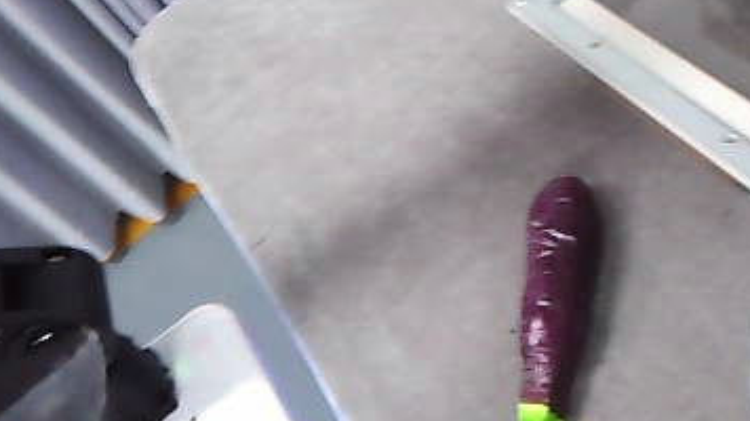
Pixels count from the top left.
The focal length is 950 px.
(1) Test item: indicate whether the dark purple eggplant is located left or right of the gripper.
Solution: I'd say right.
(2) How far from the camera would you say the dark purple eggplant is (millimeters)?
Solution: That's 527 mm.
